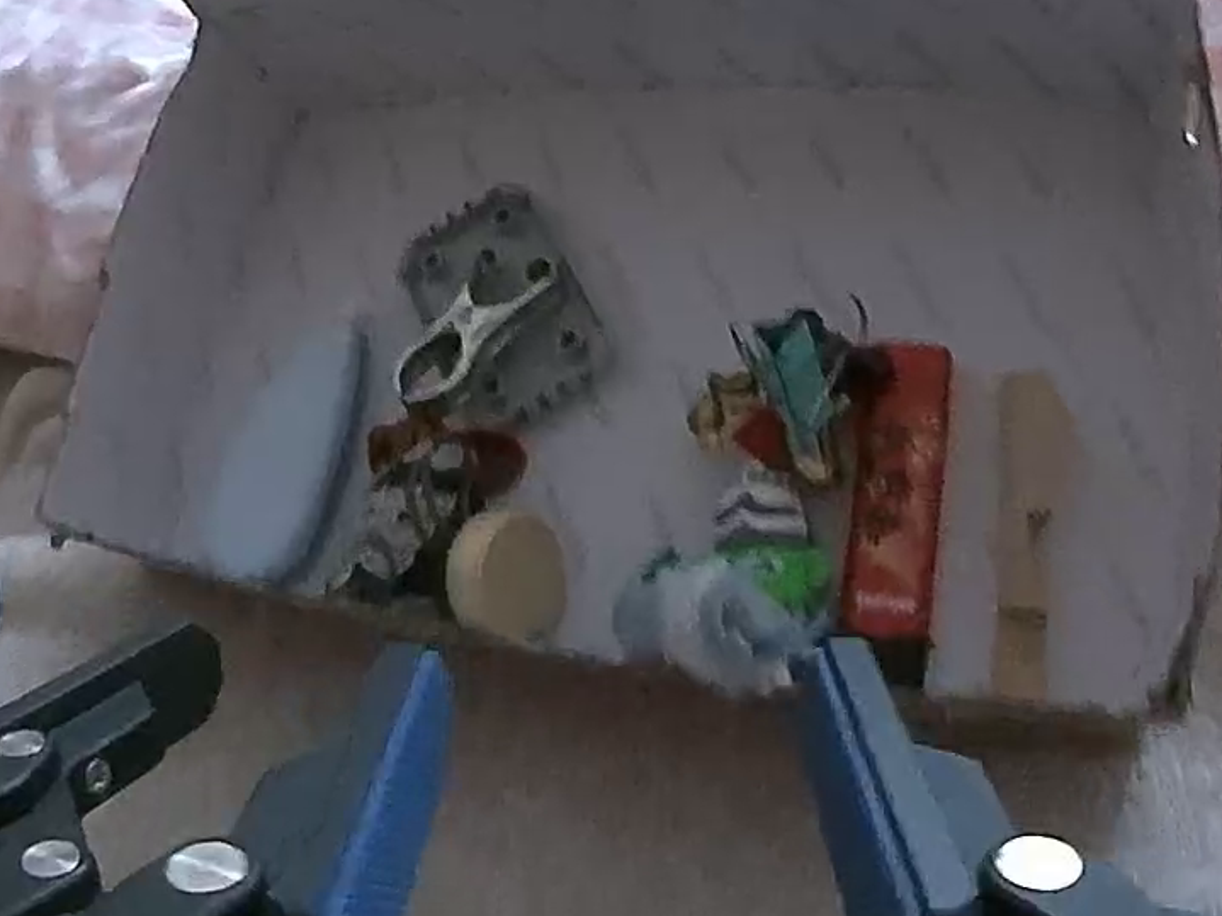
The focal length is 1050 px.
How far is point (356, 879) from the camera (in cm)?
7.9
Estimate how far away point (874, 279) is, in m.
0.252
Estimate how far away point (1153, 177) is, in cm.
23.8
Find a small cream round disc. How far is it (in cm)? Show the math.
Pixel: (510, 558)
Opposite edges: (506, 508), (506, 639)
Size in the image = 639 − 508 = 131 px
Physical size ≈ 3.0 cm
Depth = focal length × physical size ÷ size in the image = 1050 × 3.0 ÷ 131 = 24.0 cm
